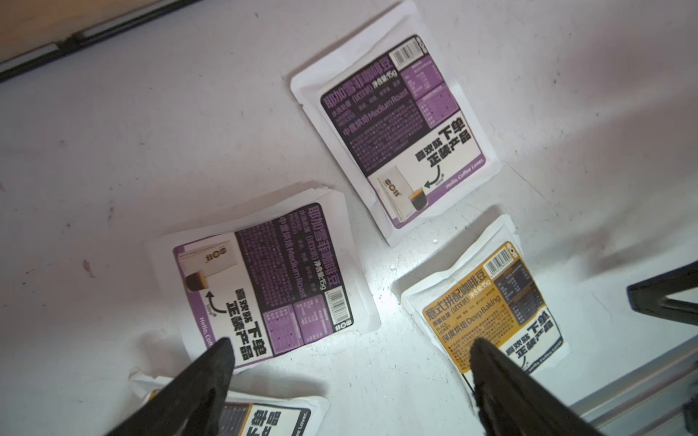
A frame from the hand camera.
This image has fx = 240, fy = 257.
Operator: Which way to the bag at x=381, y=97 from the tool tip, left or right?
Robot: Right
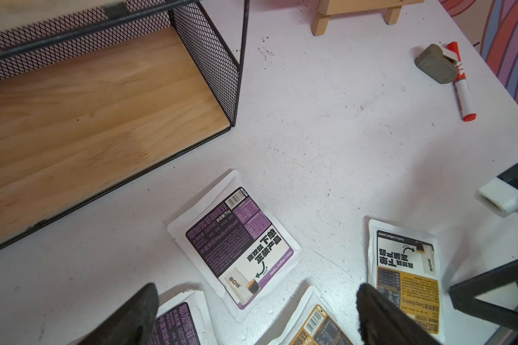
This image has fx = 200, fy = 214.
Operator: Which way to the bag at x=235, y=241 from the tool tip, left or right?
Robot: Left
